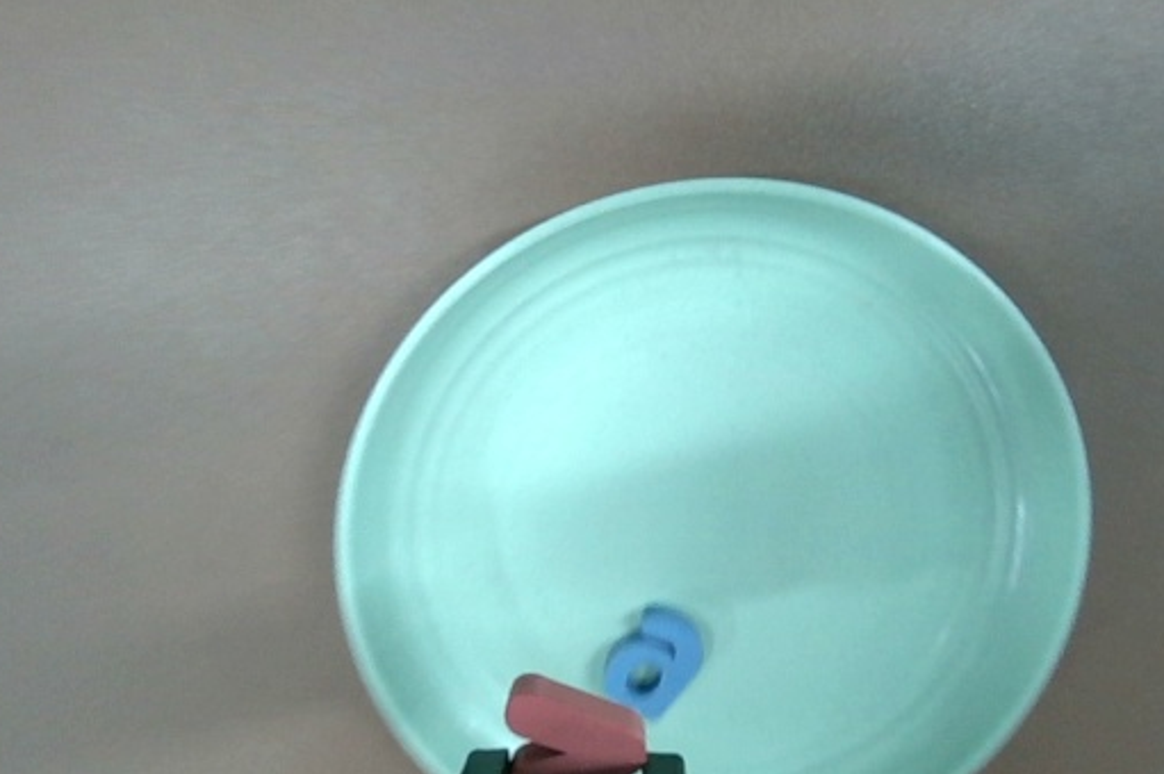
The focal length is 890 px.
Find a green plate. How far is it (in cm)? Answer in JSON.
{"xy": [746, 406], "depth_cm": 24.3}
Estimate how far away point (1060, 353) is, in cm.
24.8
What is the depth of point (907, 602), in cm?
26.0
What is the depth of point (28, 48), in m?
0.214
